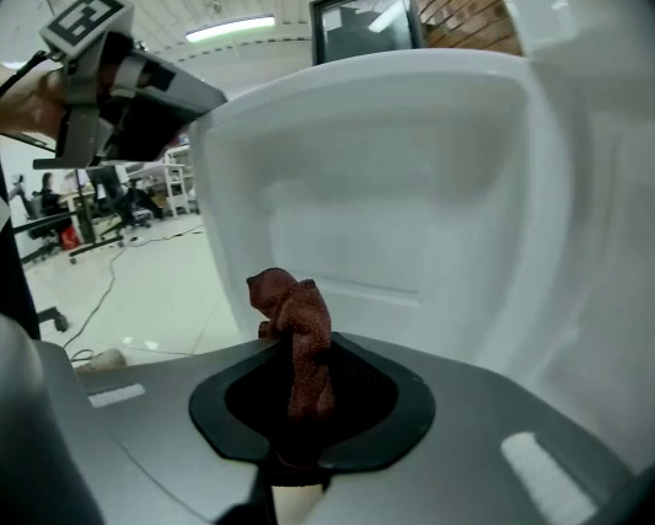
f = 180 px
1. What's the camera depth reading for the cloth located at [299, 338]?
Relative to the camera, the cloth located at [299, 338] sits at a depth of 9.6 centimetres.
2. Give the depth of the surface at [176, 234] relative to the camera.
The distance from the camera to the surface at [176, 234] is 128.7 centimetres.
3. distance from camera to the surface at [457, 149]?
Looking through the camera, the surface at [457, 149] is about 9.8 centimetres away.
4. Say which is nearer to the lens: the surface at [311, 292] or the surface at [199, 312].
Measured from the camera, the closer of the surface at [311, 292] and the surface at [199, 312] is the surface at [311, 292].
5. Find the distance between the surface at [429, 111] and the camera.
In camera coordinates, the surface at [429, 111] has a depth of 8.7 centimetres.
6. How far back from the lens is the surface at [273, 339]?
The image puts the surface at [273, 339] at a depth of 9.6 centimetres.
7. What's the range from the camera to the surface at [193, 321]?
The distance from the camera to the surface at [193, 321] is 42.6 centimetres.
